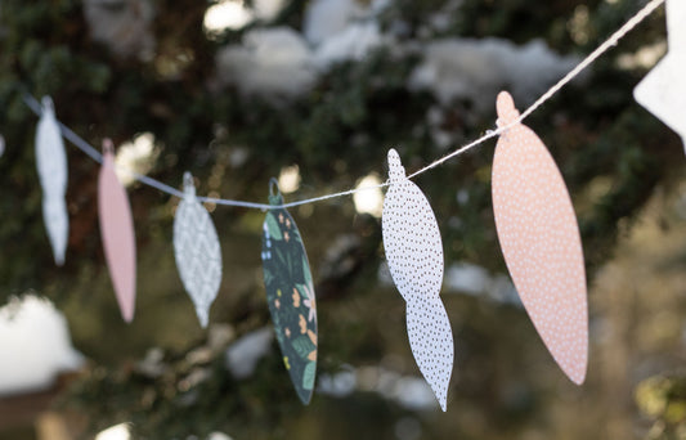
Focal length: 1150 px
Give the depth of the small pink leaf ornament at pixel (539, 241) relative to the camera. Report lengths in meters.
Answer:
0.538 meters.
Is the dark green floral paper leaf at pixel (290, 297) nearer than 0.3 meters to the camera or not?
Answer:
No.
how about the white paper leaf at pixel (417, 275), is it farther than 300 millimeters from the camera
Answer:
Yes.
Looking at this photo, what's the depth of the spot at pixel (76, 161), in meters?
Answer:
0.848 meters.
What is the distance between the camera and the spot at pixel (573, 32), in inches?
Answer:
33.2 inches.
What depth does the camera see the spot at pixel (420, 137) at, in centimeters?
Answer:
78.0 centimeters.
